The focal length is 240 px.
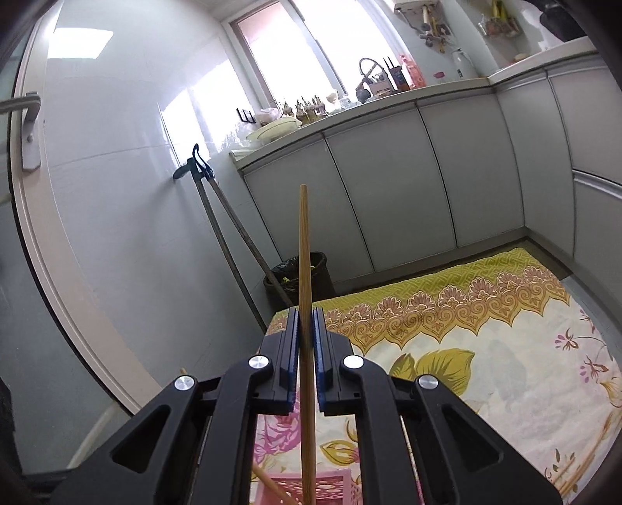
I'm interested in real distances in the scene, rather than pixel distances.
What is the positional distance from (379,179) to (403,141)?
0.602ft

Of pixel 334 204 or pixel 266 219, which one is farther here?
pixel 266 219

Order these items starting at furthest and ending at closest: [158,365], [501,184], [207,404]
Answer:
[501,184] → [158,365] → [207,404]

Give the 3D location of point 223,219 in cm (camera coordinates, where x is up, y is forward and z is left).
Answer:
(13.4, 80.7, 29.4)

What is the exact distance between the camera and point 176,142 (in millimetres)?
654

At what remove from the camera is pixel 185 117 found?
70.8 centimetres

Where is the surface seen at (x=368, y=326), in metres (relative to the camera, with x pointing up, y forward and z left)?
(-0.121, 0.397, -0.108)

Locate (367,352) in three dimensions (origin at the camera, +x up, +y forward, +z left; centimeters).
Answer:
(-15.0, 34.7, -9.5)

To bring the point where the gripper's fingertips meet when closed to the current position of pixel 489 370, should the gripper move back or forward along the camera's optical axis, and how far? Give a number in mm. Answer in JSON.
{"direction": "forward", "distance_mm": 82}

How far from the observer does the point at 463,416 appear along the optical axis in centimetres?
4.7

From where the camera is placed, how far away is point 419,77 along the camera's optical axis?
103.2 centimetres

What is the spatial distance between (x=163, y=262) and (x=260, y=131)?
0.815 m

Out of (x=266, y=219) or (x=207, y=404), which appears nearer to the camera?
(x=207, y=404)

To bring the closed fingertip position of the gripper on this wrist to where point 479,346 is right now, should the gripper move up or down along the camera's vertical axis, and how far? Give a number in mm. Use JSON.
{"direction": "down", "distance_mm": 88}

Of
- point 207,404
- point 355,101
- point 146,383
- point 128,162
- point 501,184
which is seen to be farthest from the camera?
point 355,101

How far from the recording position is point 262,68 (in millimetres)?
1341

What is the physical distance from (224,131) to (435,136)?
91.0 centimetres

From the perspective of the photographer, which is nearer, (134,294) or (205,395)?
(205,395)

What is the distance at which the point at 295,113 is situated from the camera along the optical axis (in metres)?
1.343

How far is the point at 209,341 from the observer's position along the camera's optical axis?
598 millimetres

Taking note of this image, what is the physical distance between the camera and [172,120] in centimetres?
64.4

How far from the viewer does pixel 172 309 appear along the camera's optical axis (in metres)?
0.519

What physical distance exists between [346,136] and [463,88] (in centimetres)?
55.2

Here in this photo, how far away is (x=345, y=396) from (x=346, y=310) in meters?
0.406

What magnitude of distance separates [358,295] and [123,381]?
0.476 metres

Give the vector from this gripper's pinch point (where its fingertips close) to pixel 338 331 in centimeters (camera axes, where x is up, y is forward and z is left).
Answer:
(-9.6, 28.3, -5.5)

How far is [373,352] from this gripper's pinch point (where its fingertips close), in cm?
26.0
